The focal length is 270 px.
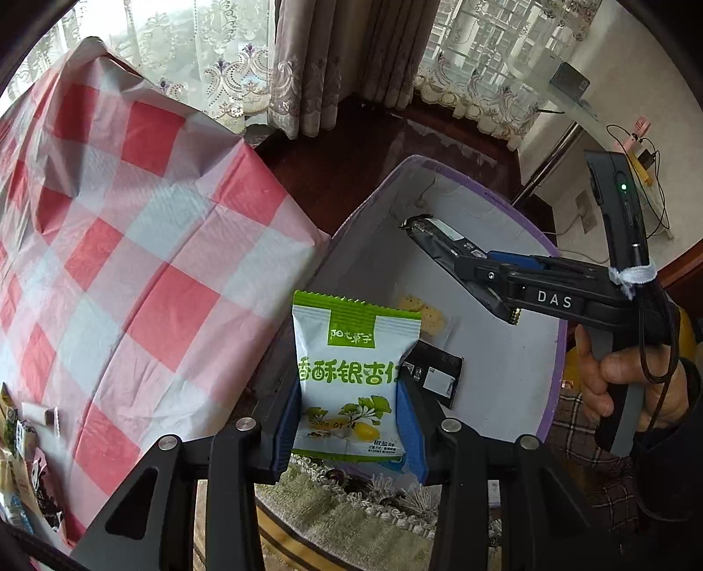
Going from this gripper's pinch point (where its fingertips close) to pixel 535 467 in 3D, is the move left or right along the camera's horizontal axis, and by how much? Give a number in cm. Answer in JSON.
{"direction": "right", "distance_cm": 5.4}

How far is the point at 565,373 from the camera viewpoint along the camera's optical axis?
628 millimetres

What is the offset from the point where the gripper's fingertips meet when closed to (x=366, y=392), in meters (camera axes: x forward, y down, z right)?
(-0.024, 0.001, 0.008)

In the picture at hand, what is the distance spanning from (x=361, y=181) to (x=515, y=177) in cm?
97.9

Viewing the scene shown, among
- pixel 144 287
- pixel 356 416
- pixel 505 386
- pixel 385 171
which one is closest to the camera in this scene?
pixel 356 416

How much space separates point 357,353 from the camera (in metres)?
0.111

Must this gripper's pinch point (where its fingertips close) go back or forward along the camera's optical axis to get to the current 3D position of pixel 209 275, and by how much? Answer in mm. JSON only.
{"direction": "forward", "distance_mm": 28}

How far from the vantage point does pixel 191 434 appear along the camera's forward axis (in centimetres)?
12.1

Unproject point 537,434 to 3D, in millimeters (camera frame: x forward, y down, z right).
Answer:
(186, 122, 179)

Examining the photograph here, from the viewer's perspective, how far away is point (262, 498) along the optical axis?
0.103m

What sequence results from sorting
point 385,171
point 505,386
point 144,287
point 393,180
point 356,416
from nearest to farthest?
point 356,416
point 144,287
point 393,180
point 505,386
point 385,171

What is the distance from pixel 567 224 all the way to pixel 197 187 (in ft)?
4.728

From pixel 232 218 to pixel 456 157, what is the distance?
63.05 inches

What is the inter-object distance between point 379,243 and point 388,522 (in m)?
0.313

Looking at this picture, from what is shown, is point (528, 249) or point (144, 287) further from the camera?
point (528, 249)

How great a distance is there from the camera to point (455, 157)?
4.387 ft

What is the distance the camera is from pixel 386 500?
13.0cm

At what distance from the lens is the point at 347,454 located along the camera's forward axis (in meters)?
0.108

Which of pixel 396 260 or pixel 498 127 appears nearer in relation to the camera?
pixel 396 260

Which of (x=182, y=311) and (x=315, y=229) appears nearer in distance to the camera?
(x=182, y=311)

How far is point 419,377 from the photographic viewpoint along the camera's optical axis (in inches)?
11.15

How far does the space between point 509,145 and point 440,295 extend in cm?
153.2

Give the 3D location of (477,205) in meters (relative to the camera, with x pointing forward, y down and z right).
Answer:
(0.298, -0.124, 0.164)

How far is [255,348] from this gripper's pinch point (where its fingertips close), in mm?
57

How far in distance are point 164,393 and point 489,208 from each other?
371 mm

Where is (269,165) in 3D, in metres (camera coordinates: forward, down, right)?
(1.004, -0.581, -0.324)

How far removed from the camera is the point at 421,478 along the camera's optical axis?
6.6 centimetres
